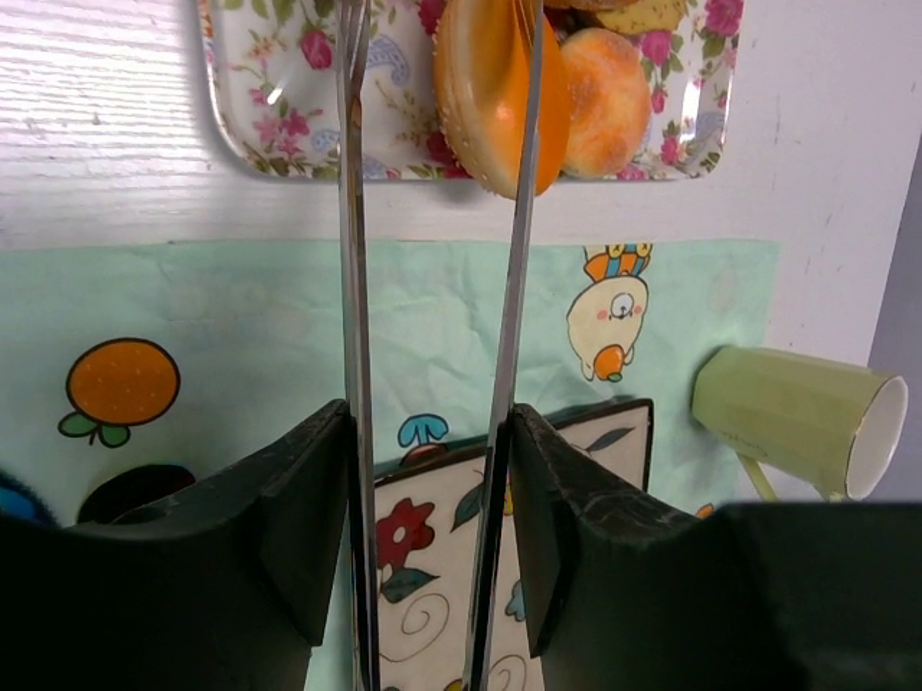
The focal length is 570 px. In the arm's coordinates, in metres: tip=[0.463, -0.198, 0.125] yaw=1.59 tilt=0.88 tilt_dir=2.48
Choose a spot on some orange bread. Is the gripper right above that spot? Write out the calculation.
Orange bread: at (483, 94)
Spot straight below the gripper: (287, 344)
Gap right in the image ≈ 0.060 m
Gap up in the image ≈ 0.093 m
Image right, in the arm's axes = (cos(yaw), sin(yaw)) = (cos(1.59), sin(1.59)) = (-0.019, 1.000)
Image up, in the arm's axes = (-sin(yaw), cos(yaw)) = (-1.000, -0.019)
Move = gap right * image right + gap up * image up = 0.060 * (-0.019, 1.000) + 0.093 * (-1.000, -0.019) = (-0.094, 0.058) m
Goal = tip + move = (0.463, -0.198) + (-0.094, 0.058) = (0.369, -0.140) m
Length of the move = sqrt((-0.094)^2 + 0.058^2) = 0.110 m
Lined up (within 0.02 m)? 0.110 >= 0.02, so no
